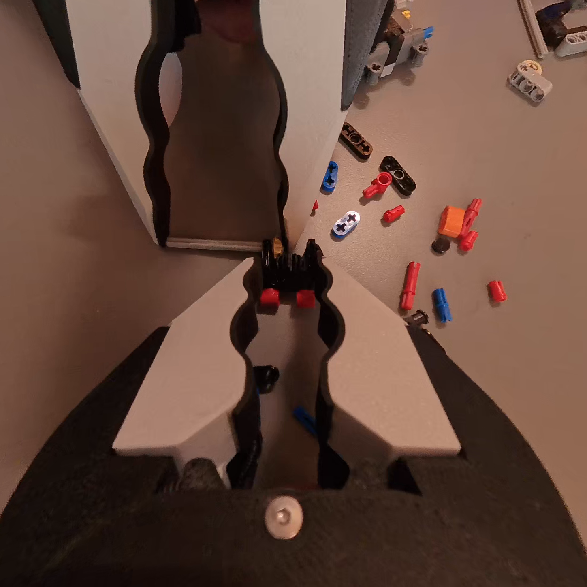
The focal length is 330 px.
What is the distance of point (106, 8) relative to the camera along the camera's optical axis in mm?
93

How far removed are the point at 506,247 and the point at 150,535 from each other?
186 millimetres

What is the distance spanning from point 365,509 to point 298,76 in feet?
0.38

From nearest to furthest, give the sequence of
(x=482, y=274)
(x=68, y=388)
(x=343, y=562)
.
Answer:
1. (x=343, y=562)
2. (x=68, y=388)
3. (x=482, y=274)

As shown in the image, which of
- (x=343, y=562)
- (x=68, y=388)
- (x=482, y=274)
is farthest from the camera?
(x=482, y=274)

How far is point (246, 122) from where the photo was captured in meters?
0.18

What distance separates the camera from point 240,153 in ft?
0.56

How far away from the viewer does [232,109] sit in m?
0.18

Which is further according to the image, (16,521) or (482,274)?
(482,274)

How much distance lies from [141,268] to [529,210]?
199 mm

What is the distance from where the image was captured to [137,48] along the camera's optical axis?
0.324 ft

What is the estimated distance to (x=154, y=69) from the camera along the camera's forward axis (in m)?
0.11

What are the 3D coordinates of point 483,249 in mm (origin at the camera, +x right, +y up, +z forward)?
(96, 22, 166)

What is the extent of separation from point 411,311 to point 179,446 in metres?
0.12

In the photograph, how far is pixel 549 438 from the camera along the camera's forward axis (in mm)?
146

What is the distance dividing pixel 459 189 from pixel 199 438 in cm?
17.4

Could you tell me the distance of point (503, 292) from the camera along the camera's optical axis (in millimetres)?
157

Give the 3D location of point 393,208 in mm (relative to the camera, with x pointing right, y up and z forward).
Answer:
(51, 44, 169)

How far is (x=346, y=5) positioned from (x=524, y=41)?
18.3 centimetres

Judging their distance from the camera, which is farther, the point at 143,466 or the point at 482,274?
the point at 482,274

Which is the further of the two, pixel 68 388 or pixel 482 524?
pixel 68 388

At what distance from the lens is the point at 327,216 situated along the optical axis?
0.543 feet

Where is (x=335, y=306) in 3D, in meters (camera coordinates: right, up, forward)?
(0.013, -0.004, 0.102)
